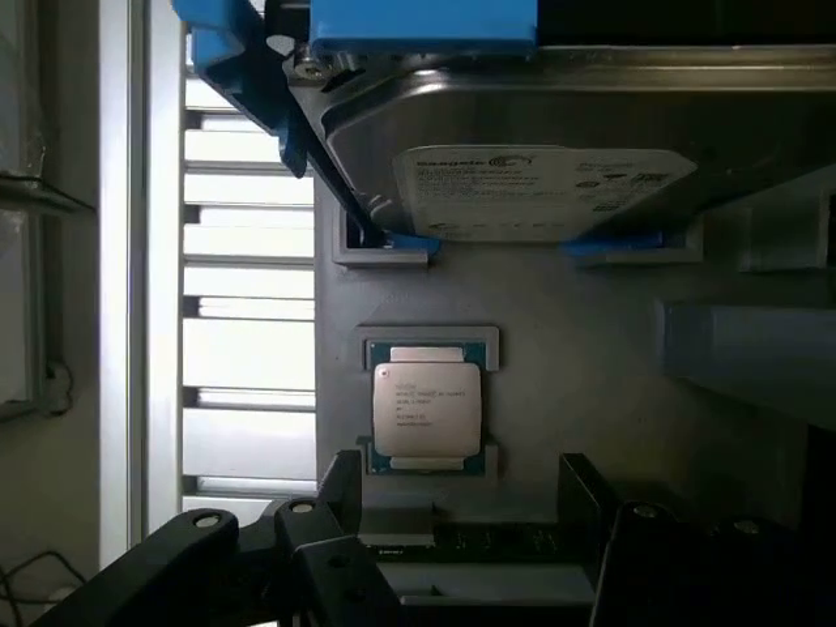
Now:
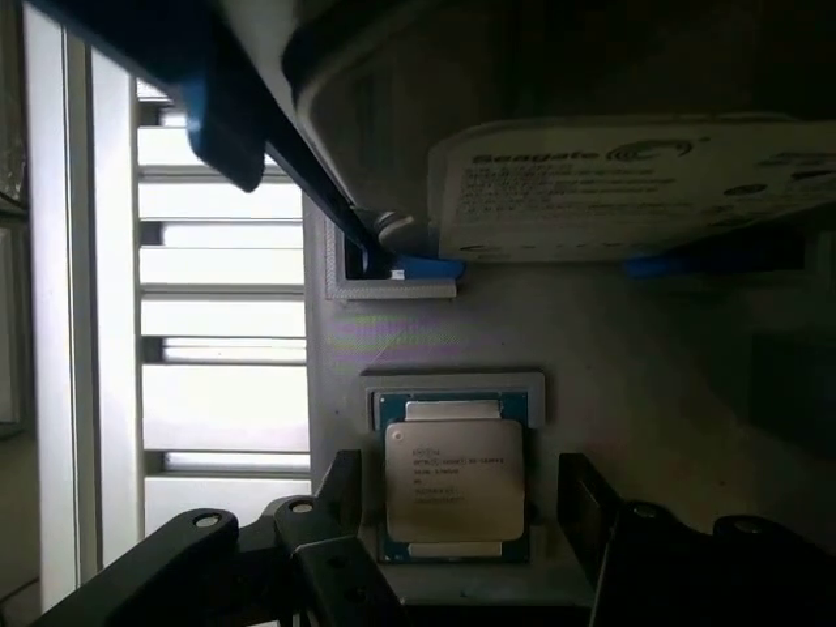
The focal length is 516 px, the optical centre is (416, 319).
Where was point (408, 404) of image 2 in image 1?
[392, 349]
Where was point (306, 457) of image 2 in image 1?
[312, 394]
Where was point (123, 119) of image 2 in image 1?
[174, 123]
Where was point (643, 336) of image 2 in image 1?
[578, 302]
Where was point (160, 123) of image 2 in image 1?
[200, 127]
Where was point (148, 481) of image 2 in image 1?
[185, 411]
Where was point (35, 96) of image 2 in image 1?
[105, 103]
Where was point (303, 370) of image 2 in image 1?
[312, 325]
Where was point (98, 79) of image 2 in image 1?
[154, 90]
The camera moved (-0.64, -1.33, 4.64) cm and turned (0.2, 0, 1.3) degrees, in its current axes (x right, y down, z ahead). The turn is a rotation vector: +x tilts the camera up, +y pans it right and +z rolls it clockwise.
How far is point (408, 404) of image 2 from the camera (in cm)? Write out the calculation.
In image 1: (392, 349)
Lens distortion: small
With the camera's turn undone = (392, 349) rotated by (-0.2, 0, -1.3) degrees = (393, 351)
Parallax in y = 351 - 404 = -53 px
Pixels from centre = 351 - 319 = 32 px
Depth = (focal length * move down - pixels from centre * move ahead) / parallax = (516 * (-1.33) - 32 * 4.64) / (-53) = (-686.28 - 148.48) / (-53) = -834.76 / (-53) = 15.8 cm
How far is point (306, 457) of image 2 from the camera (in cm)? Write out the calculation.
In image 1: (312, 394)
Lens distortion: small
With the camera's turn undone = (312, 394) rotated by (-0.2, 0, -1.3) degrees = (314, 398)
Parallax in y = 398 - 457 = -59 px
Pixels from centre = 398 - 319 = 79 px
Depth = (focal length * move down - pixels from centre * move ahead) / parallax = (516 * (-1.33) - 79 * 4.64) / (-59) = (-686.28 - 366.56) / (-59) = -1052.84 / (-59) = 17.8 cm
